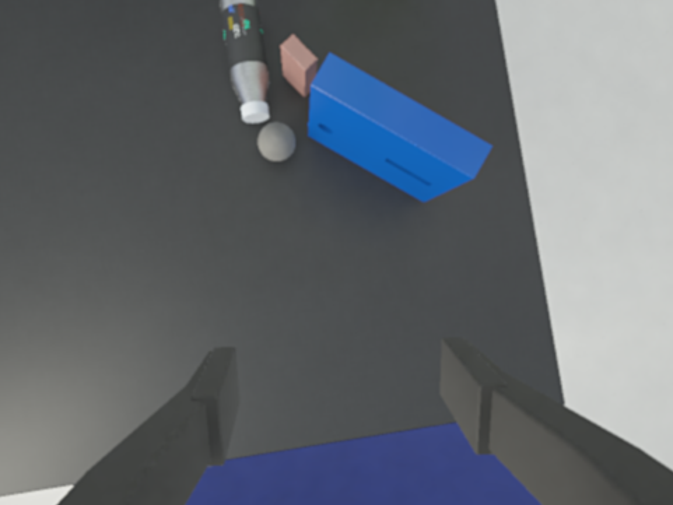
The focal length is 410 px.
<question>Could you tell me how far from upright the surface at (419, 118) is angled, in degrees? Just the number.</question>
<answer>90</answer>
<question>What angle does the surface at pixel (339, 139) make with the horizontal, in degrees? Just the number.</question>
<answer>90</answer>
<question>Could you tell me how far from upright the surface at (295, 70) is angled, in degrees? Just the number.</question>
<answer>1</answer>
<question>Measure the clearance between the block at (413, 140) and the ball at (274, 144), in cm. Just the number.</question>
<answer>1.8</answer>
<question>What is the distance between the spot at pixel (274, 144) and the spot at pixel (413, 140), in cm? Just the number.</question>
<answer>16.2</answer>
